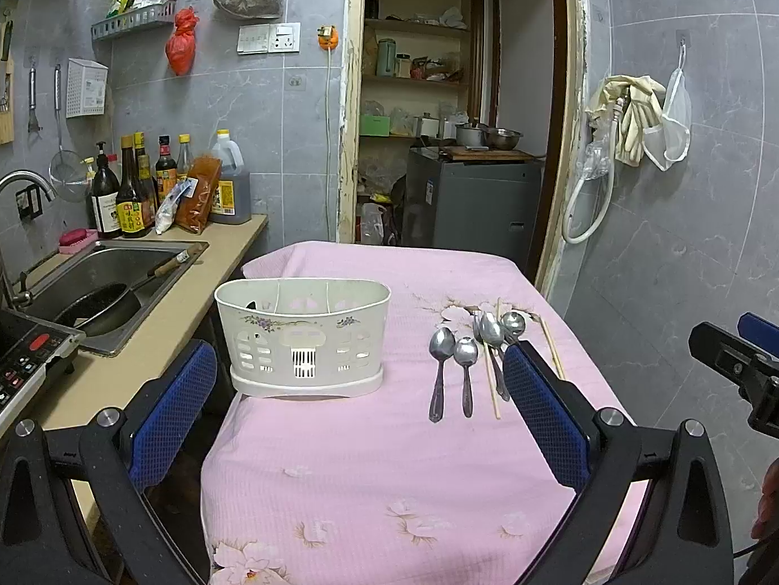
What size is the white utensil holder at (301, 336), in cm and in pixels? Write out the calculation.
True span ≈ 17.4 cm
Edge pixels: (225, 337), (383, 337)
Apparent span = 383 - 225 = 158 px
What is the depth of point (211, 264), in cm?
67.5
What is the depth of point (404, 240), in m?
1.893
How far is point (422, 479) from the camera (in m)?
0.269
